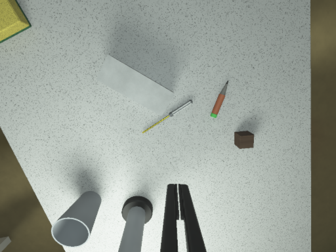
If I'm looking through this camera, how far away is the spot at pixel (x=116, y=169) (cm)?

45.6 cm

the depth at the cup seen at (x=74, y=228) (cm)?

42.0 cm

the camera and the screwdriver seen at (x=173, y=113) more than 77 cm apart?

nope

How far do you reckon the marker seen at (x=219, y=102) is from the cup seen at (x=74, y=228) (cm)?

48.8 cm

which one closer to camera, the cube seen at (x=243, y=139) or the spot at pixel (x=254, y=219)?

the cube seen at (x=243, y=139)

